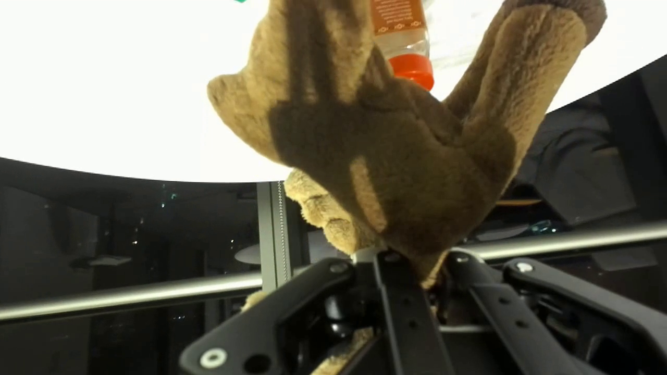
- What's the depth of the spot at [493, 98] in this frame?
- roughly 116 millimeters
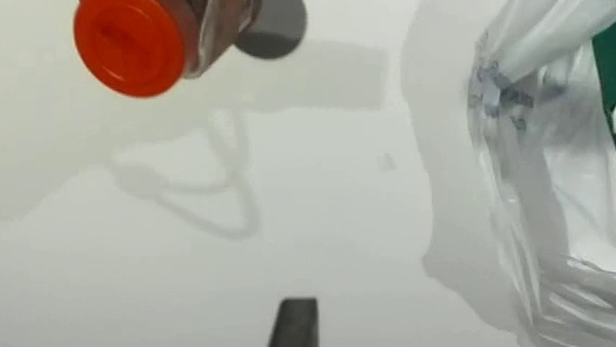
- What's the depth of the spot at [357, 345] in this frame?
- roughly 501 millimeters
